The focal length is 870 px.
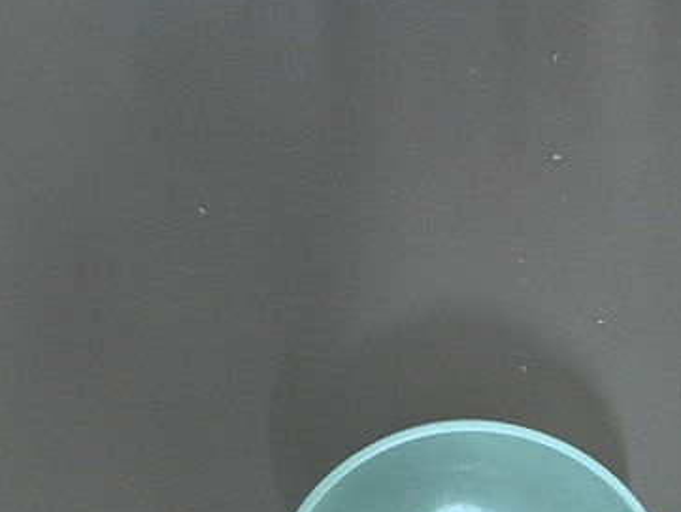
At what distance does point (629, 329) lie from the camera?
327mm

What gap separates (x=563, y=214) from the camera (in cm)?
32.6

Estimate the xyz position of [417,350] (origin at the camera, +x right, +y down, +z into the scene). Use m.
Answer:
(0.030, 0.036, 0.334)

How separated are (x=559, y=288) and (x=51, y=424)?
203mm

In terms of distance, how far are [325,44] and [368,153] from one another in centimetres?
4.4

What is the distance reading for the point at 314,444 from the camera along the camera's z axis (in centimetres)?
33.9

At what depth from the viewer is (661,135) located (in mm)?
321

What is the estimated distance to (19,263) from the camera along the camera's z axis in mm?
342

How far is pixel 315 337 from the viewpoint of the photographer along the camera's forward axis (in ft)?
1.102

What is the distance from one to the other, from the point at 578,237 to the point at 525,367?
0.176ft

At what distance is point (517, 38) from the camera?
1.060 feet

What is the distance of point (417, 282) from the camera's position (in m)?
0.332

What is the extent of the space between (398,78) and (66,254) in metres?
0.144

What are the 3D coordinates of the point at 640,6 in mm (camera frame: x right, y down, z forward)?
(111, -92, 319)

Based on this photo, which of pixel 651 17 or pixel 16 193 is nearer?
pixel 651 17

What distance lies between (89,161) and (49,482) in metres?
0.126

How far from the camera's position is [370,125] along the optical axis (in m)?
0.329

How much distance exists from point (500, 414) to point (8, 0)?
24.5 centimetres

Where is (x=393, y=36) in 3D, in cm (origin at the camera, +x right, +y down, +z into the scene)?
(2.0, -8.2, 32.6)
